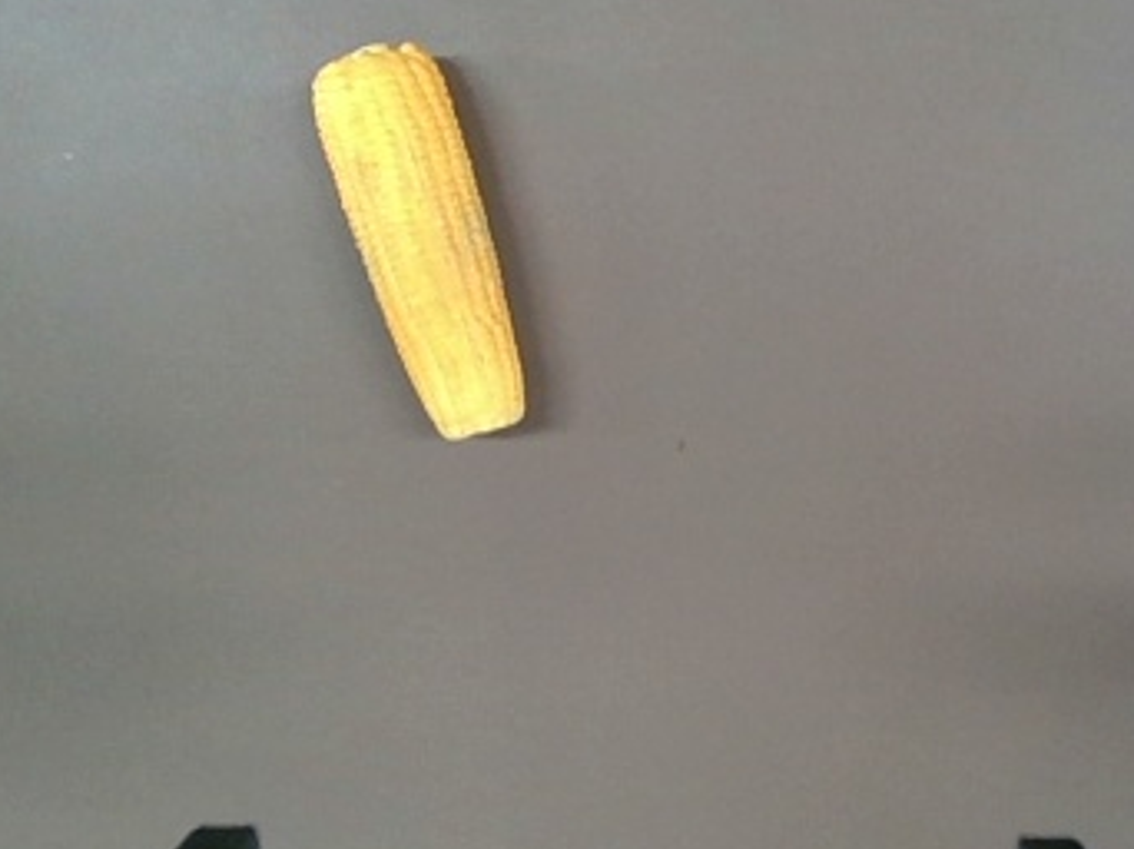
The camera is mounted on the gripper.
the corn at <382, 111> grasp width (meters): 0.049
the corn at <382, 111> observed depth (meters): 0.479
